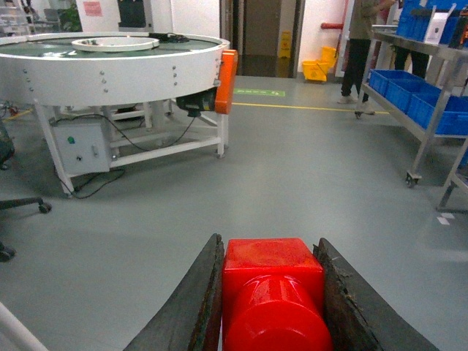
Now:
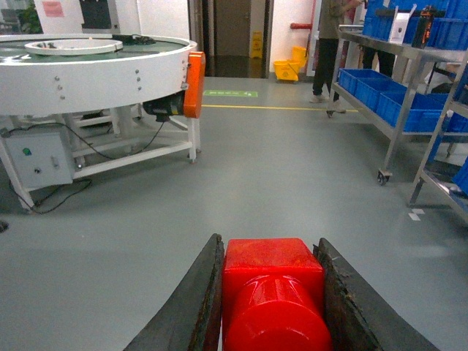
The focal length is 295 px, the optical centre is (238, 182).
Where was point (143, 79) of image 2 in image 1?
[179, 75]
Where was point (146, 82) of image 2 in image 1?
[182, 78]
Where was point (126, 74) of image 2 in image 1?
[163, 70]
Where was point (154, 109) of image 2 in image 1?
[187, 104]
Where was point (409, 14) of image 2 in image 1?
[447, 14]
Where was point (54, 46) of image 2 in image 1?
[96, 43]
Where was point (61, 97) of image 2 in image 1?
[105, 90]
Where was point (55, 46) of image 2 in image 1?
[97, 43]
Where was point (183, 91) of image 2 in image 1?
[215, 88]
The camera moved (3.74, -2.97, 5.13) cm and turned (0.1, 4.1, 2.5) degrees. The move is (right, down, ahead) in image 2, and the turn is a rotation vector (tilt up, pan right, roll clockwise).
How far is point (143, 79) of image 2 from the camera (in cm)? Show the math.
Same point in image 1: (179, 75)
Lens distortion: small
With the camera's turn undone = (179, 75) rotated by (-0.1, -4.1, -2.5) degrees = (152, 77)
Shift in x = 152 − 143 = 9 px, too small to triangulate
Depth by eye ≈ 163.1 cm
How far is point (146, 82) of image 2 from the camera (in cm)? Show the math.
Same point in image 1: (182, 78)
Lens distortion: small
With the camera's turn undone = (182, 78) rotated by (-0.1, -4.1, -2.5) degrees = (155, 80)
Shift in x = 155 − 146 = 9 px, too small to triangulate
Depth by eye ≈ 165.0 cm
